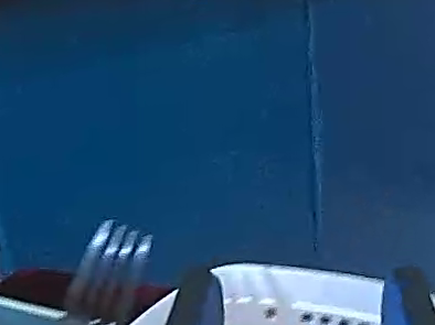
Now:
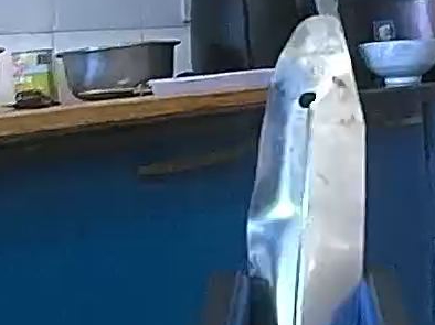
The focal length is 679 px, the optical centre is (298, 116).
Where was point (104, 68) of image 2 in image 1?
out of view
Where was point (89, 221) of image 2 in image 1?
[149, 31]
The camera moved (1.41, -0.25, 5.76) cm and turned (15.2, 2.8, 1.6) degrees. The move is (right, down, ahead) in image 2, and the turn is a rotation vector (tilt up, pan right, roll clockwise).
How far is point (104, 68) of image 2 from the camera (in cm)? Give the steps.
In image 1: out of view, so can't triangulate
Depth ≈ 103.7 cm
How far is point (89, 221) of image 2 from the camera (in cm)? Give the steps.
In image 1: (149, 31)
Lens distortion: too large to triangulate
Depth ≈ 68.1 cm
